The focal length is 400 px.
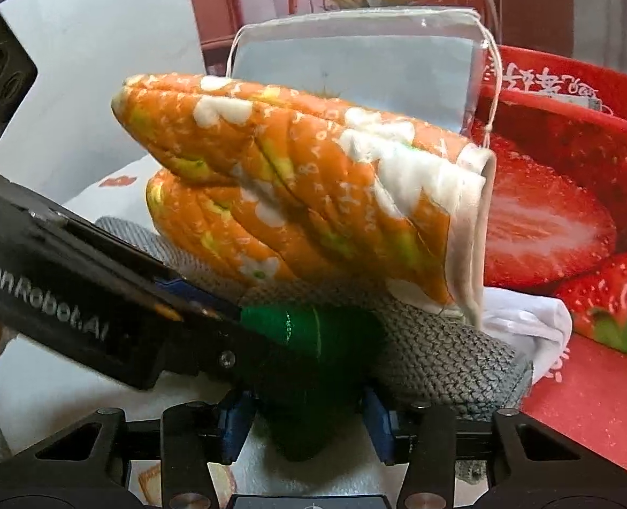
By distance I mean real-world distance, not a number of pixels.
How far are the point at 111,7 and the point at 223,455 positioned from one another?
4.354 ft

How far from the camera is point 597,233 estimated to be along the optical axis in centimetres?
16.6

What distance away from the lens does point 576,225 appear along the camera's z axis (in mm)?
173

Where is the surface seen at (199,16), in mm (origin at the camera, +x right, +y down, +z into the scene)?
(-291, -625, 874)

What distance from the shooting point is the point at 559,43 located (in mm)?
440

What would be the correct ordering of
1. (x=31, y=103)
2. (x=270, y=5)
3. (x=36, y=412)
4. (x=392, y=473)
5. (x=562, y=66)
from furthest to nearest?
(x=31, y=103) → (x=270, y=5) → (x=562, y=66) → (x=36, y=412) → (x=392, y=473)

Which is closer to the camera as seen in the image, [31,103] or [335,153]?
[335,153]

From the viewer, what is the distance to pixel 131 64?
105.5 cm

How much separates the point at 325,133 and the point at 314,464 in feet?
0.431

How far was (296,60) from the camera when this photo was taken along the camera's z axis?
8.76 inches

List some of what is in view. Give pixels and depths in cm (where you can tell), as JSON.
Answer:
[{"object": "red strawberry-print box", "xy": [622, 197], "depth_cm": 14.8}, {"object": "white cloth", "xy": [530, 324]}]

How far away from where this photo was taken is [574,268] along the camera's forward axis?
0.184 metres

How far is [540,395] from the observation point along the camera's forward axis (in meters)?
0.175

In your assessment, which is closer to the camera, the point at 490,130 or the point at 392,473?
the point at 392,473

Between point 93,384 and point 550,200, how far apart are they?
28.1 cm

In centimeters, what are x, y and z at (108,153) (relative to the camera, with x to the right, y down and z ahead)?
(-67.0, -34.5, 116.2)

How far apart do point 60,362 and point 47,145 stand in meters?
1.140

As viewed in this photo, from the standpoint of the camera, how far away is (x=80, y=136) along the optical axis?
1.093 metres
